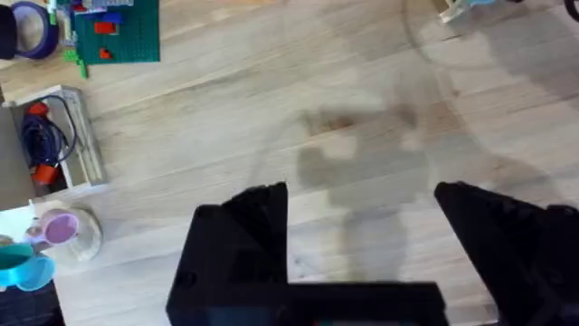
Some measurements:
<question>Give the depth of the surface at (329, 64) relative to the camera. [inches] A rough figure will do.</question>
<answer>That's 21 in.</answer>
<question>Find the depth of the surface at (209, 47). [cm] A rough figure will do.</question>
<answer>Close to 56 cm.</answer>
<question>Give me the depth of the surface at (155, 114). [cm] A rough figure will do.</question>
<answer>Depth: 59 cm.</answer>
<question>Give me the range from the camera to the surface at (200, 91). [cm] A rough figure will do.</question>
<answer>Close to 57 cm.</answer>
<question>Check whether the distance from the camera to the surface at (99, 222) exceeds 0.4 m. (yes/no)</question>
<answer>Yes.</answer>
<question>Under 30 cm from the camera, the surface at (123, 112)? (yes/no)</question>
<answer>No.</answer>
